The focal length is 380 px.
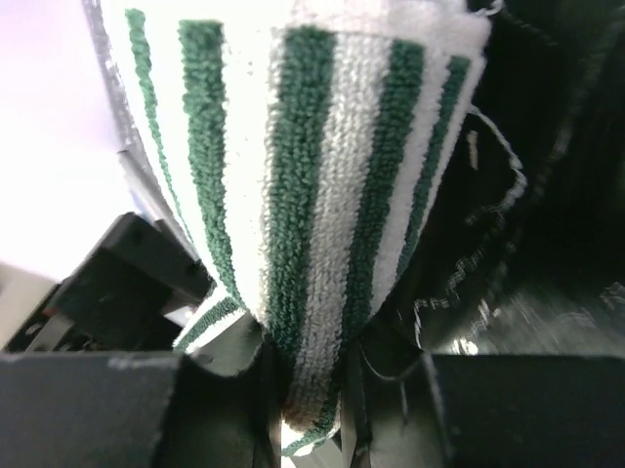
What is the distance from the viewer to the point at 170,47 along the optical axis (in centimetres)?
6.2

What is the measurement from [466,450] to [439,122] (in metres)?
0.060

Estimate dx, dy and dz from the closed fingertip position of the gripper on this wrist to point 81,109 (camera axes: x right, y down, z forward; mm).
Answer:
(-356, -216, 428)

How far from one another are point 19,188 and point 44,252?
12.5cm

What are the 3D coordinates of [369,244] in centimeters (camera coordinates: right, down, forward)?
(1.1, 0.1, 8.1)

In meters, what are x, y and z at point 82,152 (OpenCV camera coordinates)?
(-0.377, -0.138, 0.610)

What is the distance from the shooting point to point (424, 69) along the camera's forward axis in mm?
65

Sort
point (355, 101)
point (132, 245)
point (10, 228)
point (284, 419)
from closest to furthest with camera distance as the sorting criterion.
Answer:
1. point (355, 101)
2. point (284, 419)
3. point (132, 245)
4. point (10, 228)

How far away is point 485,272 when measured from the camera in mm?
123

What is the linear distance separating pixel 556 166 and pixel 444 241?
45mm

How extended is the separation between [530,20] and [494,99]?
0.063 ft

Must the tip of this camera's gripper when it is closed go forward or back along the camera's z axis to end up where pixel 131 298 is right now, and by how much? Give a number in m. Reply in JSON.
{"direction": "forward", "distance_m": 0.060}

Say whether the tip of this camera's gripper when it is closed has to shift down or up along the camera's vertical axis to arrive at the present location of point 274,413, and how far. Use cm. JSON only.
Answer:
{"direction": "down", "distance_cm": 2.2}

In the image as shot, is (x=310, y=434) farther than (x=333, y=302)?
Yes

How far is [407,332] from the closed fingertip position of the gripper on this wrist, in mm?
50

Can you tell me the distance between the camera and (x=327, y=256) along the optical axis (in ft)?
0.261

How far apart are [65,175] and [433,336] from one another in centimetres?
66.0

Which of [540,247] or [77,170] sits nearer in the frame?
[540,247]

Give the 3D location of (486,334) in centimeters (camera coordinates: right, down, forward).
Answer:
(5.9, 3.3, 13.1)

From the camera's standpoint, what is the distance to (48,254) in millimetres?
662

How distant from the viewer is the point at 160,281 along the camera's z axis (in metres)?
0.206

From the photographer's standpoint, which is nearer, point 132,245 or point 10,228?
point 132,245

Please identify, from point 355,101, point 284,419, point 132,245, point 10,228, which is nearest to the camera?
point 355,101

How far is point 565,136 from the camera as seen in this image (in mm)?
91

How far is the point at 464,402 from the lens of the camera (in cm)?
3.1

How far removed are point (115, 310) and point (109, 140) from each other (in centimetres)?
52.1

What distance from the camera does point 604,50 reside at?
0.080 meters
